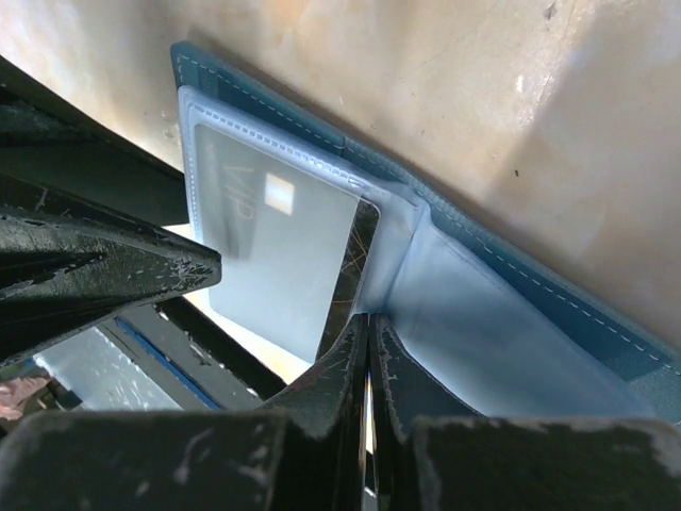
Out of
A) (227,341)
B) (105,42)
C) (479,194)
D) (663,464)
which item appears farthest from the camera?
(227,341)

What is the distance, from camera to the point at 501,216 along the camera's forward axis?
101 millimetres

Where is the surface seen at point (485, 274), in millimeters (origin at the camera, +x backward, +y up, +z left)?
(-109, -5, -35)

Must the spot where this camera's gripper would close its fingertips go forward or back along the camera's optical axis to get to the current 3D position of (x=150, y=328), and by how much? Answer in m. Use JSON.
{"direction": "forward", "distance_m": 0.169}

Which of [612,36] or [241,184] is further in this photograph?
[241,184]

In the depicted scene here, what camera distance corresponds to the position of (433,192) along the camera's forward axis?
0.11 metres

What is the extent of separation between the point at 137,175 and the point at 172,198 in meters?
0.01

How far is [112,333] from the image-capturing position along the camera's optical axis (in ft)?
1.22

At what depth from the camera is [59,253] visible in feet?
0.39

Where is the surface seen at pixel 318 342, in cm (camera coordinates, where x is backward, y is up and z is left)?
(-16.1, -3.0, 0.7)

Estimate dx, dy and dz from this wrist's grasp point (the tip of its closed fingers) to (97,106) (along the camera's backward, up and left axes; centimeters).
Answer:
(-4.6, 8.2, 10.8)

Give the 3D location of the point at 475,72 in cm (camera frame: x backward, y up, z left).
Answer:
(-8.8, 3.6, -2.6)

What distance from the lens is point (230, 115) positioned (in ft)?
0.39

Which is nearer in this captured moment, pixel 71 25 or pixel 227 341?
pixel 71 25

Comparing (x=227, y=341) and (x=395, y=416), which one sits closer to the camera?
(x=395, y=416)

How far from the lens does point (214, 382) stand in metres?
0.30

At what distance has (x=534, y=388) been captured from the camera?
113mm

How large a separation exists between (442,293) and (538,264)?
27 millimetres

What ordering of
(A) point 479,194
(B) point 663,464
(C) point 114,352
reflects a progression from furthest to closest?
(C) point 114,352 > (A) point 479,194 > (B) point 663,464

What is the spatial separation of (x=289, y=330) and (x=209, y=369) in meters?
0.15

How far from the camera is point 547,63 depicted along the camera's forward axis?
7.9cm

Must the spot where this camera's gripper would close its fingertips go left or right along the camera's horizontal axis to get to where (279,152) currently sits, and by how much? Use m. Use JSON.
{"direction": "left", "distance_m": 0.025}

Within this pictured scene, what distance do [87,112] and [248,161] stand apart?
119 millimetres

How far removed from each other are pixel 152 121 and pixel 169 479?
6.57 inches

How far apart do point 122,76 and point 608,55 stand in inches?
6.22

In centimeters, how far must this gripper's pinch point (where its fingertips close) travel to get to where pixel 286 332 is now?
3.5

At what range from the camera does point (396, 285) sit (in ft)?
0.43
